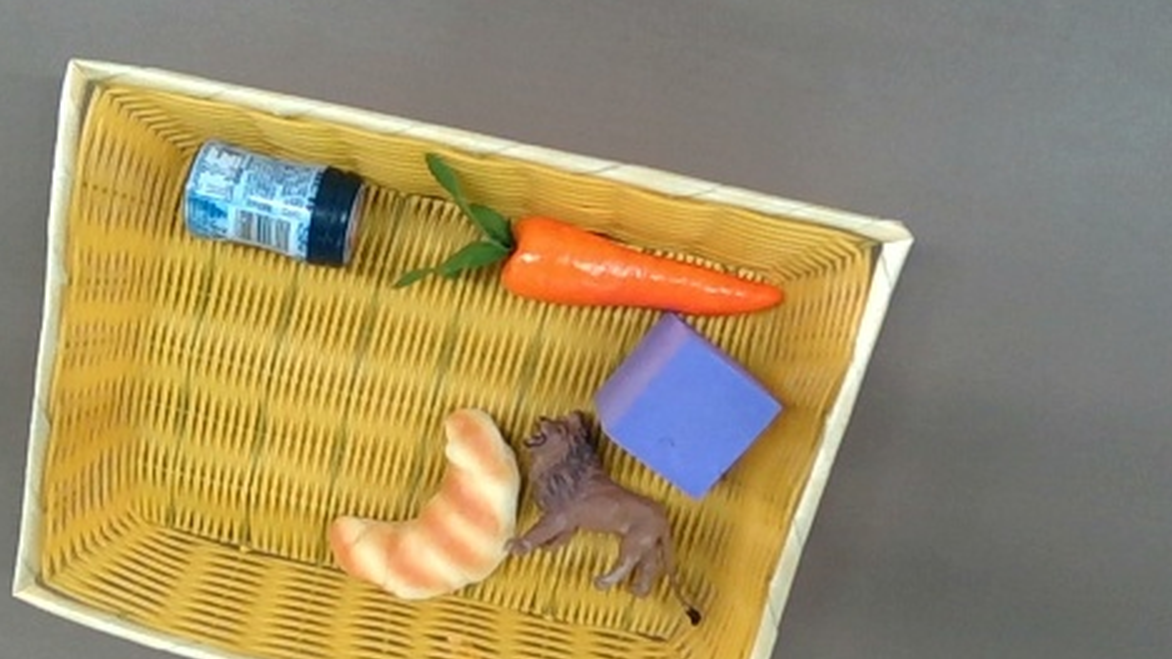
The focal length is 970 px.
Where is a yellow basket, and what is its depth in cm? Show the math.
Position in the image: (46, 444)
Edges: (42, 342), (817, 500)
Size in the image = √((817 − 42)² + (500 − 342)²) = 791 px
Real size ≈ 38.1 cm
Depth = focal length × real size ÷ size in the image = 970 × 38.1 ÷ 791 = 46.7 cm
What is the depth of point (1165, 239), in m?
0.495
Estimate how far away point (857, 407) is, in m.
0.523
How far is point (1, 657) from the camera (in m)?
0.585
